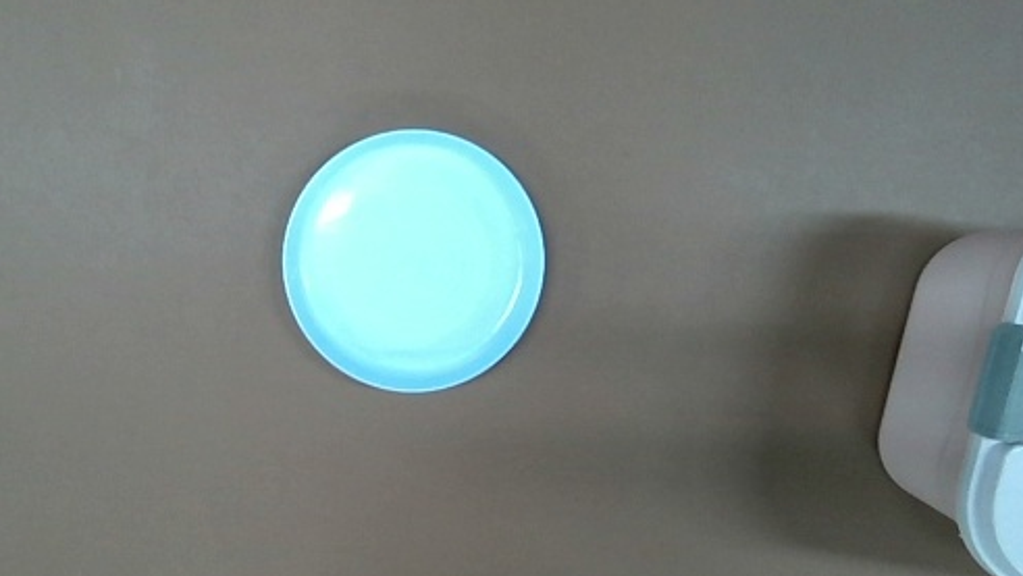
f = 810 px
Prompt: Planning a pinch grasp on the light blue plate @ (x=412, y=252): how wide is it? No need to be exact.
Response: 0.19 m

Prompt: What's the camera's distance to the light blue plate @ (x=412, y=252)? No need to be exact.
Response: 0.59 m

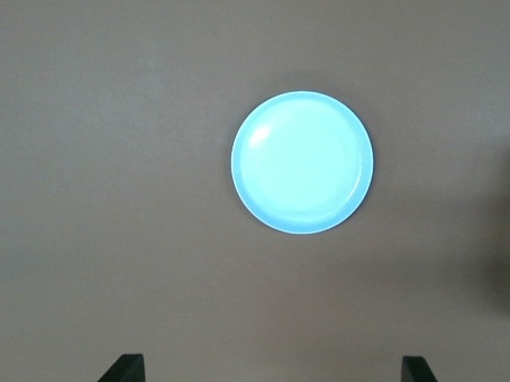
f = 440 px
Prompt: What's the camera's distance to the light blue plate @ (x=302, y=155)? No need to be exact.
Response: 0.58 m

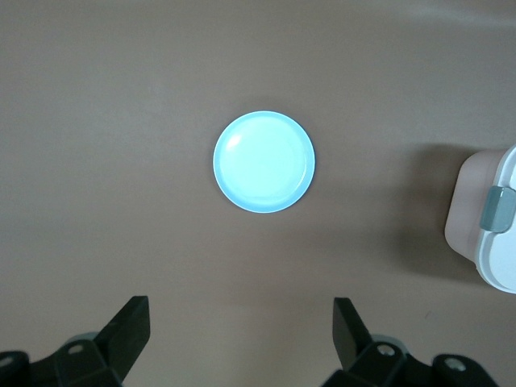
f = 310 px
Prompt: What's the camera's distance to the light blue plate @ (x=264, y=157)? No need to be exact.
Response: 0.59 m

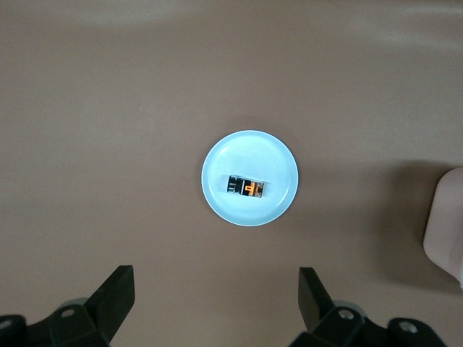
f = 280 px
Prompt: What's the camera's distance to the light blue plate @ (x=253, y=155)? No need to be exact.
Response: 0.55 m

